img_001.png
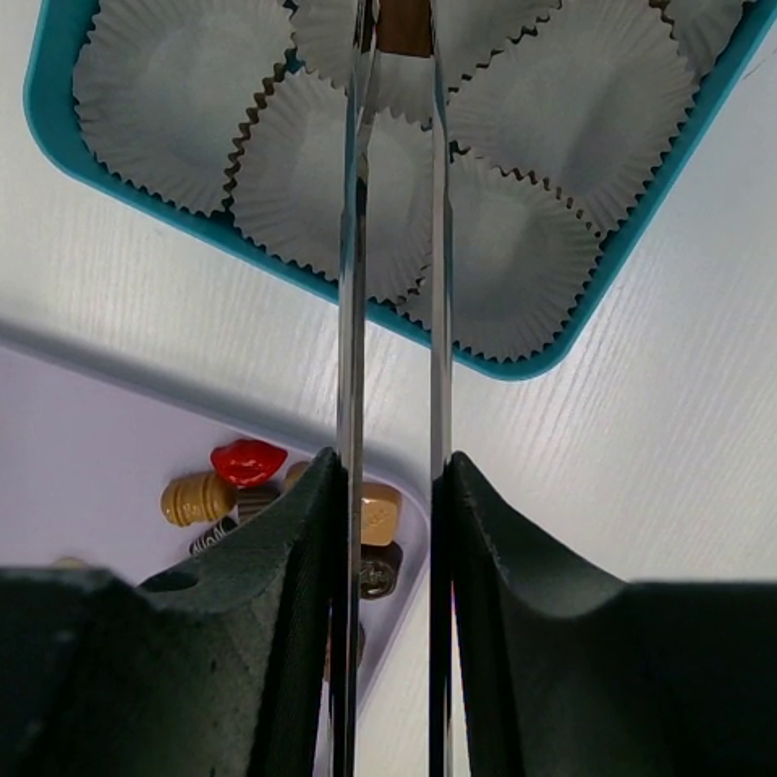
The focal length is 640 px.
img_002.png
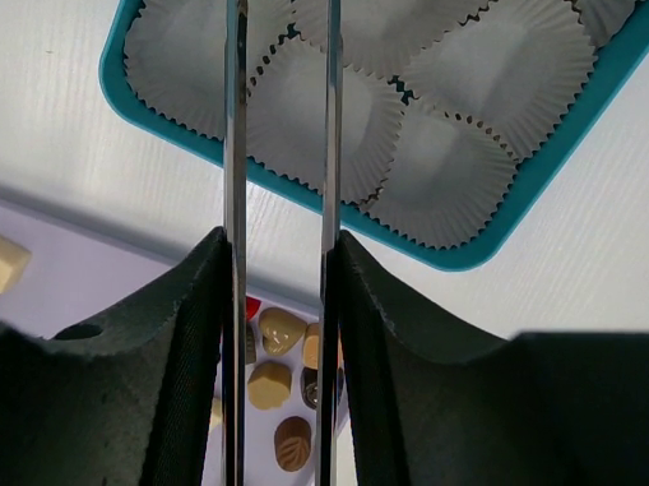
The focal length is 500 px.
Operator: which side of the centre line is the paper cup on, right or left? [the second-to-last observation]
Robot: Left.
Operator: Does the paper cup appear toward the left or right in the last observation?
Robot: Left.
